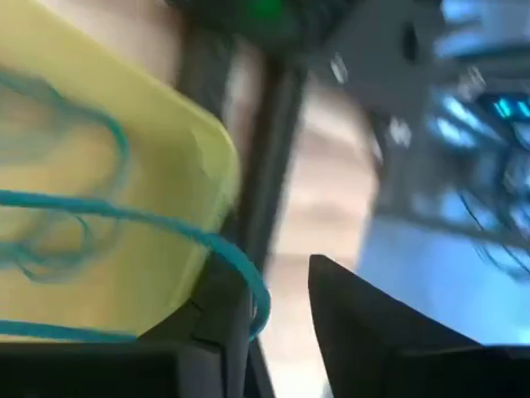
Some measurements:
Estimate the left/right move needed to align the gripper with the yellow bin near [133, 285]. In m, please.
Answer:
0.069 m left.
Compute the depth of the yellow bin in camera coordinates. In m, please.
Answer:
About 0.191 m.
In the wrist camera, up or down from the end effector centerline, how far is the yellow bin in m?
Answer:
0.051 m down in the tool frame.
